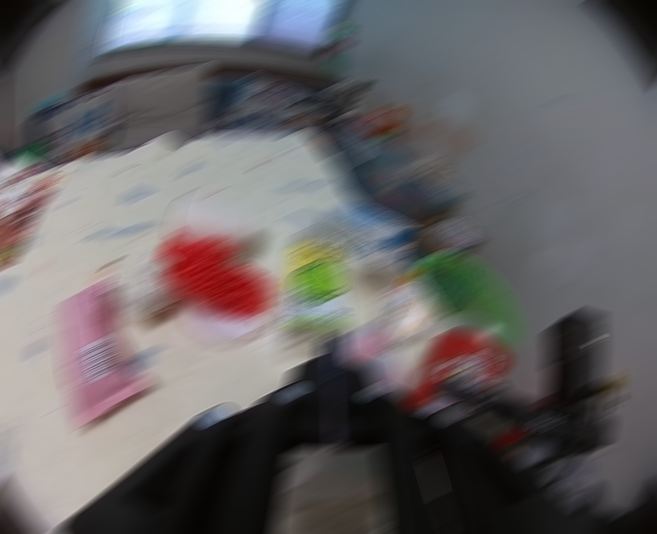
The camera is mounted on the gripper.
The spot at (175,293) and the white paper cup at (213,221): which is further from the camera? the white paper cup at (213,221)
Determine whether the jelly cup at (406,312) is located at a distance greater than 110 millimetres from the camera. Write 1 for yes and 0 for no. 1
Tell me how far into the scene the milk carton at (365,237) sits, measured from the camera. 285 millimetres
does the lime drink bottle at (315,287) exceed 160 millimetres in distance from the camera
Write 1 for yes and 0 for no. 1
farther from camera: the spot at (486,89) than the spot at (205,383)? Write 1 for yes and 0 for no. 1
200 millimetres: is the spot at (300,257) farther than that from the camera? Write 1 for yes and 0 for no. 1
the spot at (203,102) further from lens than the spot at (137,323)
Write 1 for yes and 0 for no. 1
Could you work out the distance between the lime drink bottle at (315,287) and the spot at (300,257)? 38 millimetres
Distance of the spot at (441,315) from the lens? 314 millimetres
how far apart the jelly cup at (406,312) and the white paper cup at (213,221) 222 millimetres
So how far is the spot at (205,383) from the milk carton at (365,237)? 221 millimetres
